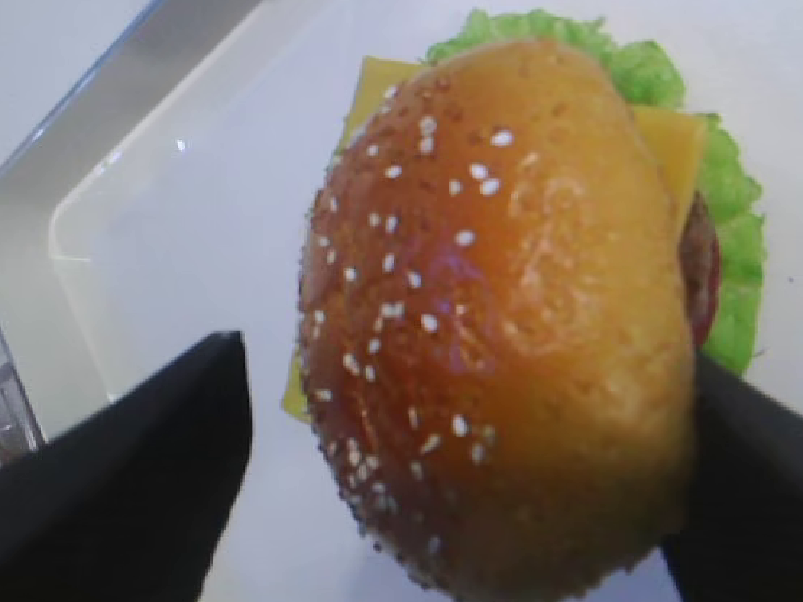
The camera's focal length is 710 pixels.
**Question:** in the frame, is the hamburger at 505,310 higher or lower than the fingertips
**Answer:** higher

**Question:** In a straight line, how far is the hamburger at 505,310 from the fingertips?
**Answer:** 43 mm

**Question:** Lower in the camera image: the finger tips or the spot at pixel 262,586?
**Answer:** the spot at pixel 262,586

